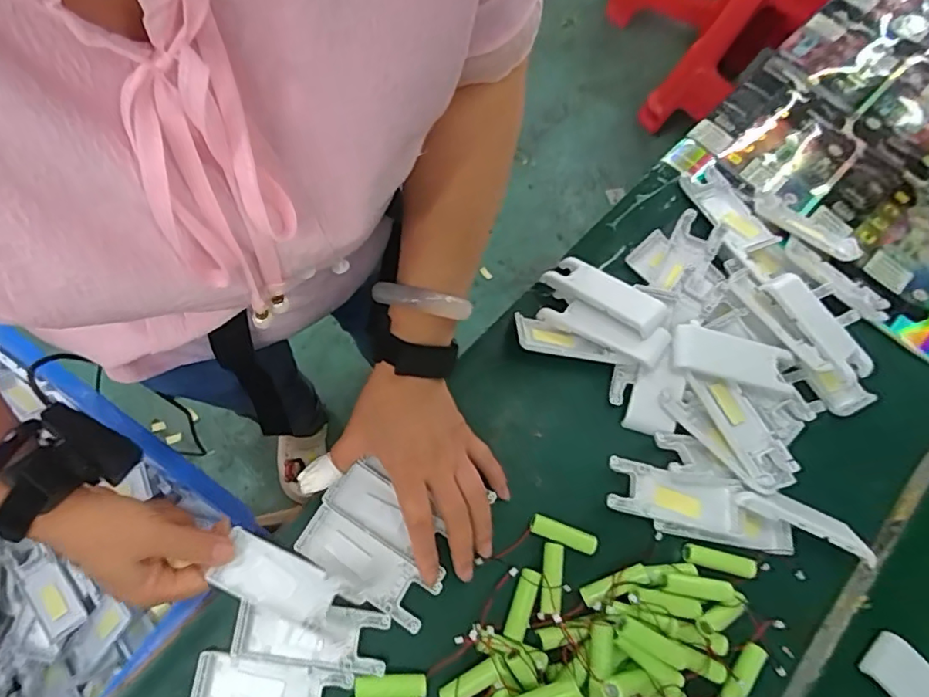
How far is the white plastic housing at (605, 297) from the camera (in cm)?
48.2
